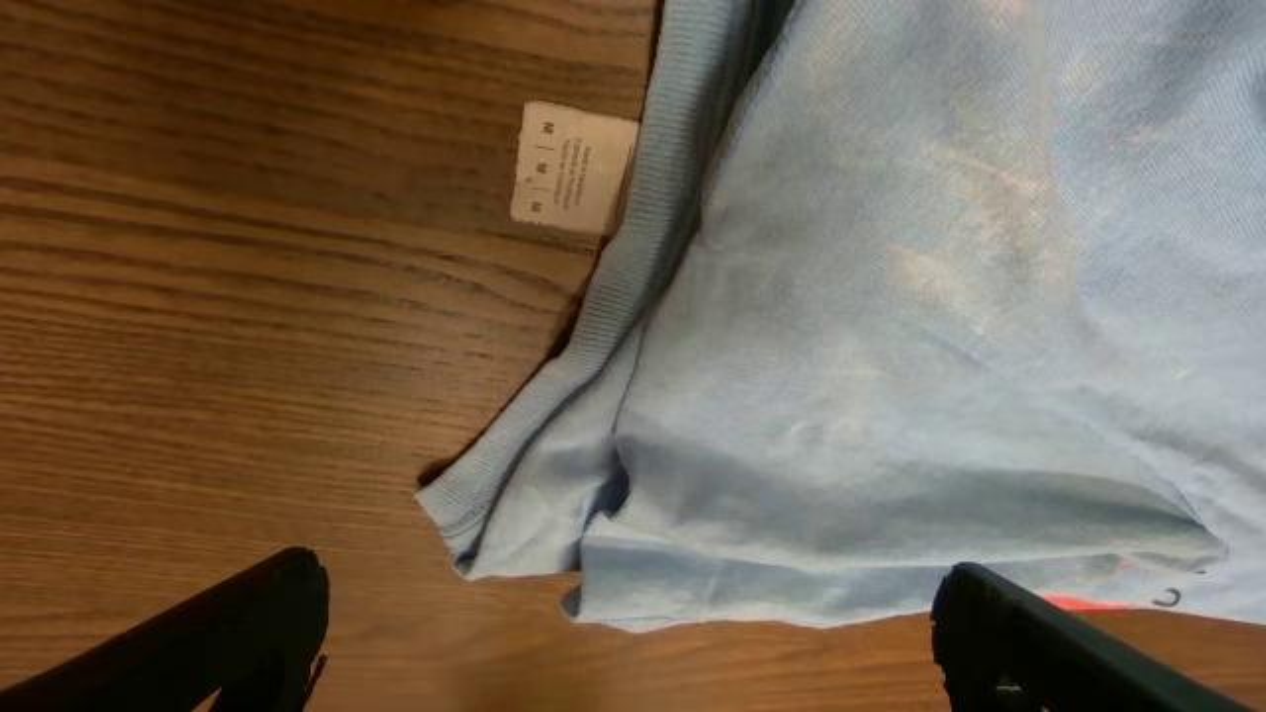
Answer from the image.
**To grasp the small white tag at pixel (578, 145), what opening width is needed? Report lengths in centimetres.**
2.3 cm.

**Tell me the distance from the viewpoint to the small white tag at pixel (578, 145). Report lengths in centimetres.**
13.7 cm.

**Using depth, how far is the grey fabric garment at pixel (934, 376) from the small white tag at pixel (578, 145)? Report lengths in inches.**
4.7 in.

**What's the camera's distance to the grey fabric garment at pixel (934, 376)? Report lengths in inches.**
7.2 in.

